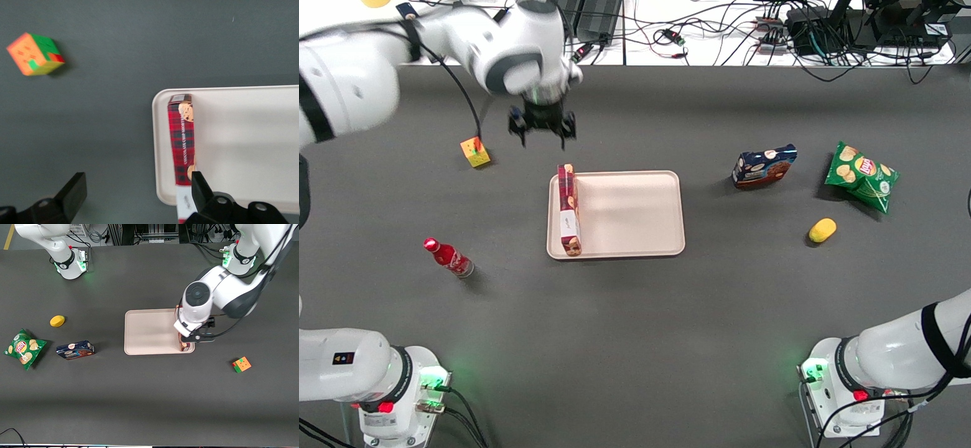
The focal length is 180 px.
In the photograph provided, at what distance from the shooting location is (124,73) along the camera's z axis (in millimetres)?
350

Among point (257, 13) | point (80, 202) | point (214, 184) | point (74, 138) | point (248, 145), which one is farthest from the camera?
point (74, 138)

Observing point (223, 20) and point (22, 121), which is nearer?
point (223, 20)

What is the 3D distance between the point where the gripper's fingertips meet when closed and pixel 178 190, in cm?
16.2

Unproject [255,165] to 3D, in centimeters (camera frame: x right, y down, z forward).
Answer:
(20.5, 10.1, 35.3)

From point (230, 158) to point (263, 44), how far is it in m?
0.216

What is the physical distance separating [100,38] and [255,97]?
30.6 centimetres

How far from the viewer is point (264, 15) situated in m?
0.292

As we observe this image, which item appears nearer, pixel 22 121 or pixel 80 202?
pixel 80 202

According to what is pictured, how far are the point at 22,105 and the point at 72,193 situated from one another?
37.1cm

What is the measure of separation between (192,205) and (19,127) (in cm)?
40.9

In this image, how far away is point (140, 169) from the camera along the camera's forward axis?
395mm

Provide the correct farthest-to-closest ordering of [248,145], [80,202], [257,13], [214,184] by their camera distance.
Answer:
[214,184], [248,145], [257,13], [80,202]

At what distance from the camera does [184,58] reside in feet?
1.072

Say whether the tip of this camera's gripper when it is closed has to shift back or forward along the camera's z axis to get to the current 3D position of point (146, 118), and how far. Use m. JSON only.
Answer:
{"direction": "forward", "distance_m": 0.201}

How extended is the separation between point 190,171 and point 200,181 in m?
0.165

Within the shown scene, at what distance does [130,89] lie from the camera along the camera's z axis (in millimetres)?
356

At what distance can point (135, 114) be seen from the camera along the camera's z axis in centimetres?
36.7

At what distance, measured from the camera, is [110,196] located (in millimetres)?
424

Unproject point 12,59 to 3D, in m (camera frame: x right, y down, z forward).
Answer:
(-0.291, -0.117, 0.378)

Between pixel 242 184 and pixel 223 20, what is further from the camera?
pixel 242 184

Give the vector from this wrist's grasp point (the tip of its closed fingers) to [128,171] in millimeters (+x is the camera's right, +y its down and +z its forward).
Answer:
(-36, 74, 237)

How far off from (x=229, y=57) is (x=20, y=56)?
1.205 ft

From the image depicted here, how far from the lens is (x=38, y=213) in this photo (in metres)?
0.095

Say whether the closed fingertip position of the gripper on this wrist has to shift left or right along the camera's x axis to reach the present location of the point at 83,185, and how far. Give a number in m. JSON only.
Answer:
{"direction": "left", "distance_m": 0.042}

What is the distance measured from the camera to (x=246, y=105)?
1.079 feet

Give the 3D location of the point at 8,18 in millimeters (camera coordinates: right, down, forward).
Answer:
(-282, -191, 359)
